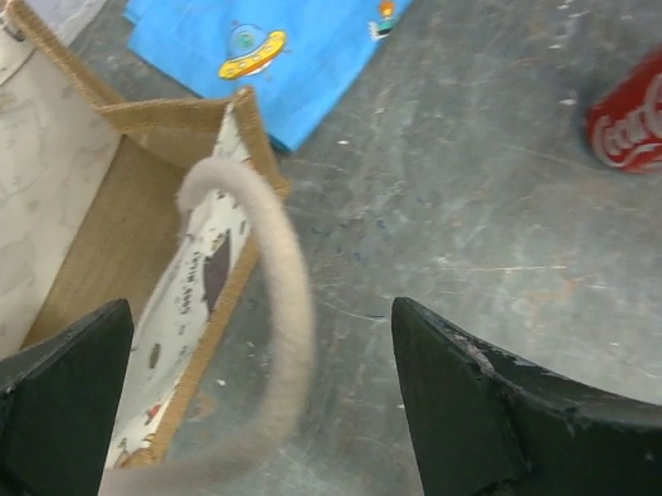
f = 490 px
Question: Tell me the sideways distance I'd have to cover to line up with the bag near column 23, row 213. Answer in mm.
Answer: left: 150 mm

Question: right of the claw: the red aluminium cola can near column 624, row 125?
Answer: yes

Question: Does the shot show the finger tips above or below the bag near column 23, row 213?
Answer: below

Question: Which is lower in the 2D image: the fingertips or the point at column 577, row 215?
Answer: the fingertips

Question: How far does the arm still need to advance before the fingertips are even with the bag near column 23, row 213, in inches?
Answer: 5.2 in

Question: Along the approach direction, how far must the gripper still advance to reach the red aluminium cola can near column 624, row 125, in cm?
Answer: 15.8 cm

